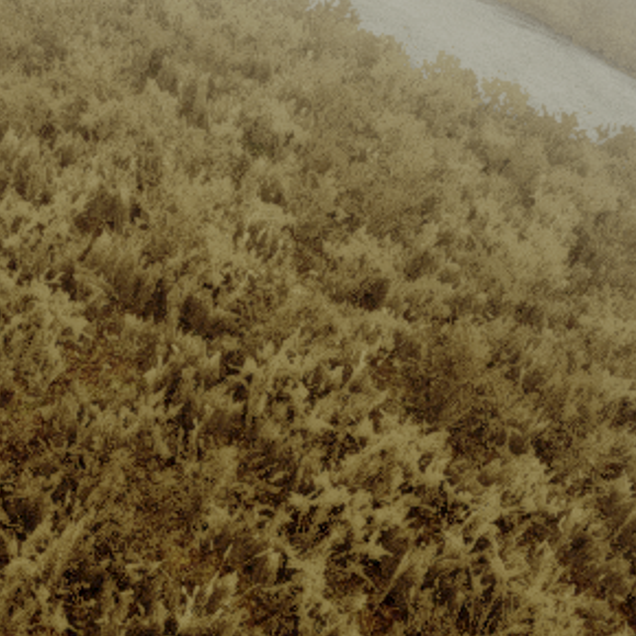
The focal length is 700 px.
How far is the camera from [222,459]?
11.1ft

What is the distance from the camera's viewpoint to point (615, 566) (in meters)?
4.48

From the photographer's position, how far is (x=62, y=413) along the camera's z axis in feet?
11.2

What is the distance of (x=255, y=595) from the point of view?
3.57 m

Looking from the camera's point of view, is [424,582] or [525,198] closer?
[424,582]

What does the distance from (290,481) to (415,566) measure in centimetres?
75

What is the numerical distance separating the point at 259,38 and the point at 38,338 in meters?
5.24

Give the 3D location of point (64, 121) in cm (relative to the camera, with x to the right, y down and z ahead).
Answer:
(-184, -144, 483)

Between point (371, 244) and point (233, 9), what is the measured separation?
350 cm

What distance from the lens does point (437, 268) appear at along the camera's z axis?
5.96 meters

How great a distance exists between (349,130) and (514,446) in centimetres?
326

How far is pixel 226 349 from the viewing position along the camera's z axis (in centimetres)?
416

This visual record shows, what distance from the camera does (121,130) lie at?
484 cm

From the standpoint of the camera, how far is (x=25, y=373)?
3767 millimetres

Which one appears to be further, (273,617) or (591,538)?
(591,538)

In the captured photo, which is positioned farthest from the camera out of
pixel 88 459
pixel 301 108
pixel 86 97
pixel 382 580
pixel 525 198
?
pixel 525 198

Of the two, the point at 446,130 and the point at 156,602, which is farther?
the point at 446,130

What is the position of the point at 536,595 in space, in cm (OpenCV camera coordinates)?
(99, 123, 356)

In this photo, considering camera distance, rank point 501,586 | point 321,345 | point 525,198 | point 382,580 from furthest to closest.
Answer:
point 525,198 → point 321,345 → point 382,580 → point 501,586

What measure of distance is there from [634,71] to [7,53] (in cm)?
1485

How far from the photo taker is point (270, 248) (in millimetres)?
5312

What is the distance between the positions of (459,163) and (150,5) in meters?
3.54

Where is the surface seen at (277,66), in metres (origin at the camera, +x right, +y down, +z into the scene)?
(-0.45, -2.75, 7.26)
